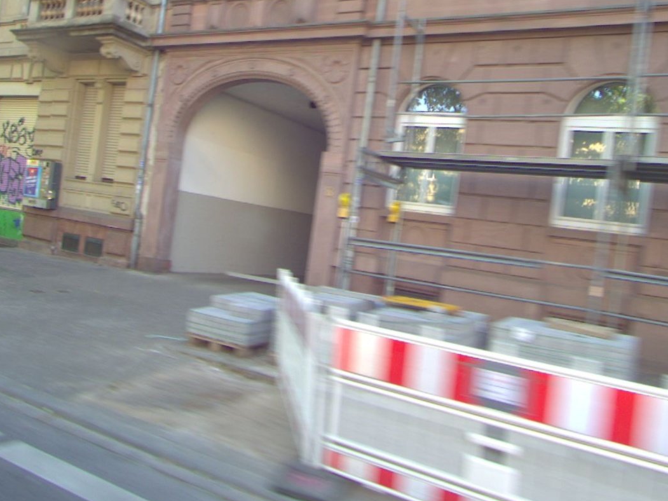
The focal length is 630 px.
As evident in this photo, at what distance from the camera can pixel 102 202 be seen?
44.0 feet

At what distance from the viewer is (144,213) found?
12735 millimetres

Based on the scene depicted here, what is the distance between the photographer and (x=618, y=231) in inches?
333

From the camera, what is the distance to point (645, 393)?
23.8ft

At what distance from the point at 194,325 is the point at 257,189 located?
8417 millimetres

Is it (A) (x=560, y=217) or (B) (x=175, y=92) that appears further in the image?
(B) (x=175, y=92)

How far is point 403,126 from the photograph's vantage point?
10.1 metres

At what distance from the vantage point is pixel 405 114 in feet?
33.1

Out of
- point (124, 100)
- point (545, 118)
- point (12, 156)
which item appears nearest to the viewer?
point (545, 118)

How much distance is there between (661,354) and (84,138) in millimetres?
12099

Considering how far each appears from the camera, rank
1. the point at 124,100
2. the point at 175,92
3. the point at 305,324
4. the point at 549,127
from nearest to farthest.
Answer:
the point at 305,324 < the point at 549,127 < the point at 175,92 < the point at 124,100

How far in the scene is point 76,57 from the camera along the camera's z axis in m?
13.8

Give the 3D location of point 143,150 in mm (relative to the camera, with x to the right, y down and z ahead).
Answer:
(-3888, -1969, 12675)

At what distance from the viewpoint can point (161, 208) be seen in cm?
1241

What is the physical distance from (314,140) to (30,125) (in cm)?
717

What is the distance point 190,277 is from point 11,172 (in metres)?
6.42

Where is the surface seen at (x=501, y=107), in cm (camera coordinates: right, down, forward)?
(243, -200, 911)

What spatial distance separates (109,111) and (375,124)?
6.72 metres

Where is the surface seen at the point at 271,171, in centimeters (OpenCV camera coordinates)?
(-156, -190, 1556)

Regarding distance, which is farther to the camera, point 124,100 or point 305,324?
point 124,100

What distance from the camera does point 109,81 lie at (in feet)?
44.0

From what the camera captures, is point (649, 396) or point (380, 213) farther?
point (380, 213)

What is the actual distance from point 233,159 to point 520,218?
7456 millimetres
